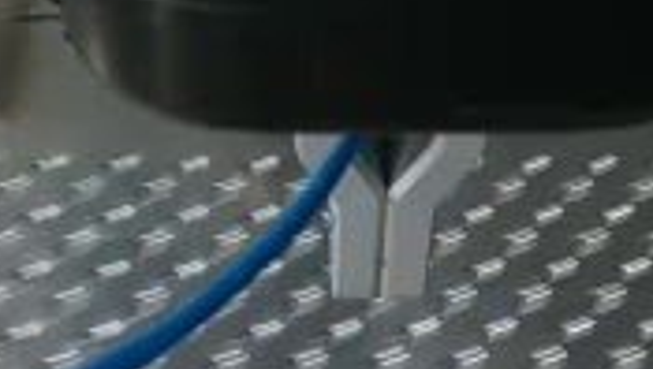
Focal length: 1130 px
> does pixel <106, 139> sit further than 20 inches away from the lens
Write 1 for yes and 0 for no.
0
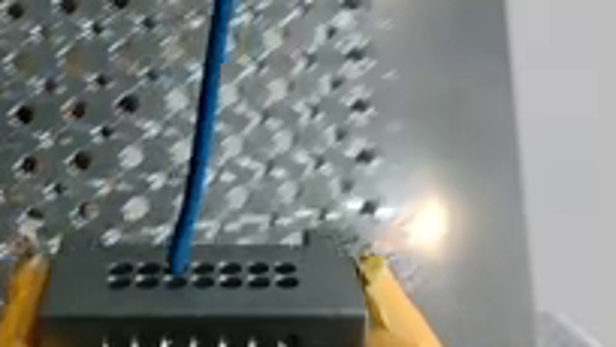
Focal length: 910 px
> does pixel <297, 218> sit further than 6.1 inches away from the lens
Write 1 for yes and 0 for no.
1
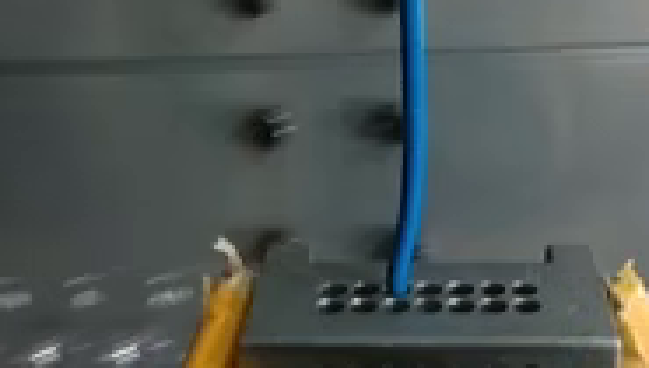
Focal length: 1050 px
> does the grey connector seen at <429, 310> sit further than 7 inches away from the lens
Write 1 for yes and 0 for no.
0
